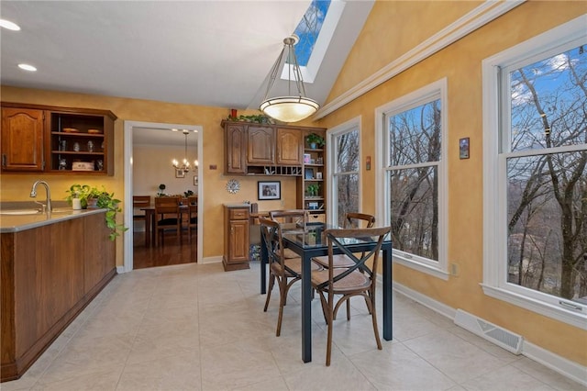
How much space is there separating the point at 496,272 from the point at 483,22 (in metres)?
2.02

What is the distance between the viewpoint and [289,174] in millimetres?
4688

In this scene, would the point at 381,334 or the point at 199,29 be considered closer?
the point at 381,334

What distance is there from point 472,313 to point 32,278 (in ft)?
11.5

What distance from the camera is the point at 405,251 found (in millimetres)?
3213

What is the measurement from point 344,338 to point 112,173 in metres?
3.86

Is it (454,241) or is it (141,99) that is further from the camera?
(141,99)

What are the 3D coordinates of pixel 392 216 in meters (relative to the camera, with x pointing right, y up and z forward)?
(1.27, -0.27, 3.42)

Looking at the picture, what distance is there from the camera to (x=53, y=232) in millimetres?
2244

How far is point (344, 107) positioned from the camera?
4238 mm

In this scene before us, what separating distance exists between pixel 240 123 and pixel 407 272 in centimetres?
326

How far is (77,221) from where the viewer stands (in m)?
2.71

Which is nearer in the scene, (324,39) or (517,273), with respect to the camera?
(517,273)

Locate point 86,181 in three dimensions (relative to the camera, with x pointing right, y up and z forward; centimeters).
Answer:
(-301, 21, 387)

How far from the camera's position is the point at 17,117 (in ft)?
11.0

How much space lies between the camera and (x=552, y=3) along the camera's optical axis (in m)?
1.79

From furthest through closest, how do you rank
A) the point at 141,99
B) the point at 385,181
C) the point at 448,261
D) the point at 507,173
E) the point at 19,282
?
the point at 141,99 → the point at 385,181 → the point at 448,261 → the point at 507,173 → the point at 19,282

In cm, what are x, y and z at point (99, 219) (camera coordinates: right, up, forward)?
(-242, -30, 332)

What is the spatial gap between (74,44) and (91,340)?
113 inches

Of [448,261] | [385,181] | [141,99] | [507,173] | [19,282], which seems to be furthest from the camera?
[141,99]

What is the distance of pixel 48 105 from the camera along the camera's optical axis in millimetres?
3676

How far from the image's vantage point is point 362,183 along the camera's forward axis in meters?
3.81

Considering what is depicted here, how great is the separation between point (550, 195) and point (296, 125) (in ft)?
12.1
